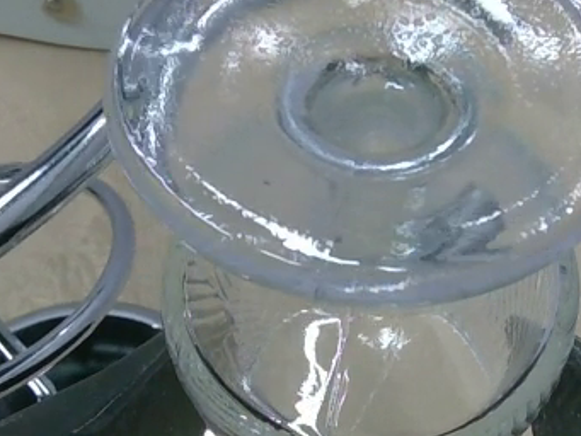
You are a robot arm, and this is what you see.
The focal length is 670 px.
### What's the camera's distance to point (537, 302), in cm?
9 cm

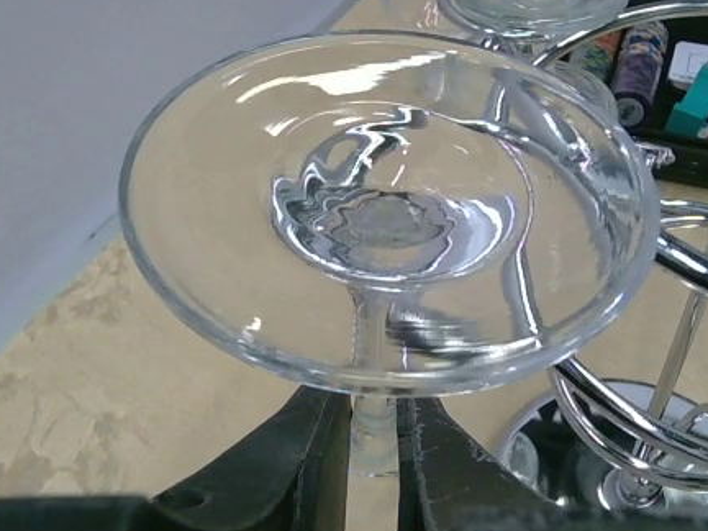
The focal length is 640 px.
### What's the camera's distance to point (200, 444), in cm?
37 cm

